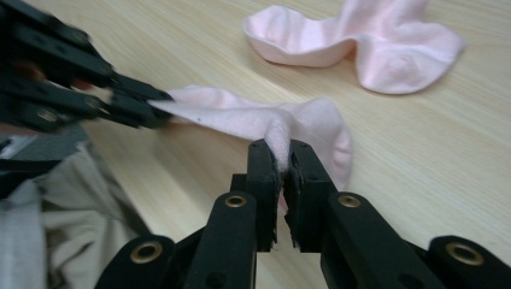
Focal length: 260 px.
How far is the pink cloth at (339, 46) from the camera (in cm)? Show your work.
Actual size ~ 15.5 cm
Edge pixels: (253, 46), (463, 46)
Apparent size = 463 - 253 = 210 px
Distance from the camera = focal length * actual size / apparent size = 260 * 15.5 / 210 = 19.2 cm
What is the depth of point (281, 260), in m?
0.15
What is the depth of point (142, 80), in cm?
24.6
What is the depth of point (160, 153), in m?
0.20
